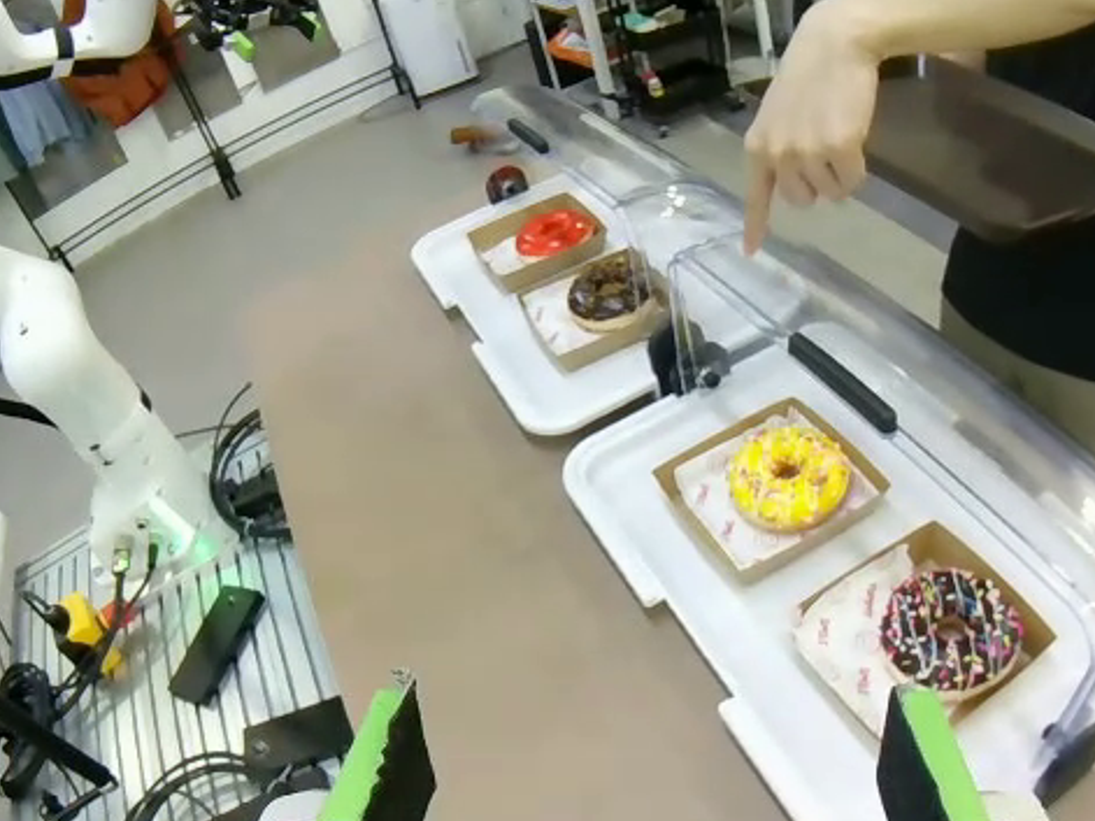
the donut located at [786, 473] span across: 95 mm
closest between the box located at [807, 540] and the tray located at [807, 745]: the tray
